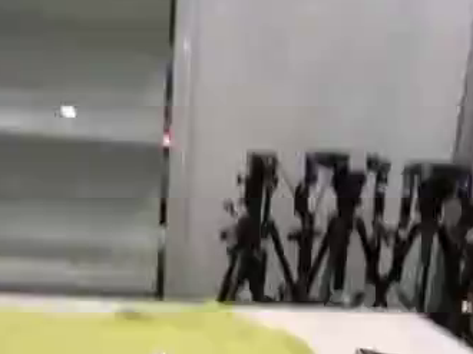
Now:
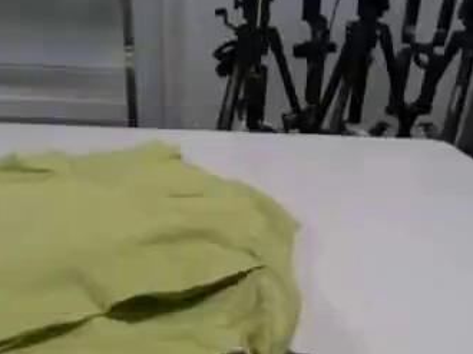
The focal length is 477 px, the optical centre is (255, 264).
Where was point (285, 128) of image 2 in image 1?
[281, 297]
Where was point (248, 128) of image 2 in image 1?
[253, 298]
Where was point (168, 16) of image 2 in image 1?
[180, 205]
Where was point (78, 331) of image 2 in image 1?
out of view
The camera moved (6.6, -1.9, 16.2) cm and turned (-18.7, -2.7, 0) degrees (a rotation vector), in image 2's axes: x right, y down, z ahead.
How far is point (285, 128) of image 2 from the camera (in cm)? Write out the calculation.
Same point in image 1: (281, 297)
Lens distortion: small
With the camera's turn undone = (281, 297) rotated by (18.7, 2.7, 0) degrees = (305, 138)
Shift in x = 305 - 285 = 20 px
Pixels from centre = 305 - 255 = 50 px
Depth = (focal length × move right - pixels from centre × move ahead) / shift = (477 × 6.6 - 50 × 16.2) / 20 = (3148.2 - 810) / 20 = 2338.2 / 20 = 116.9 cm
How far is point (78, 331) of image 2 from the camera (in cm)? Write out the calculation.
Same point in image 1: out of view, so can't triangulate
Depth ≈ 24.8 cm
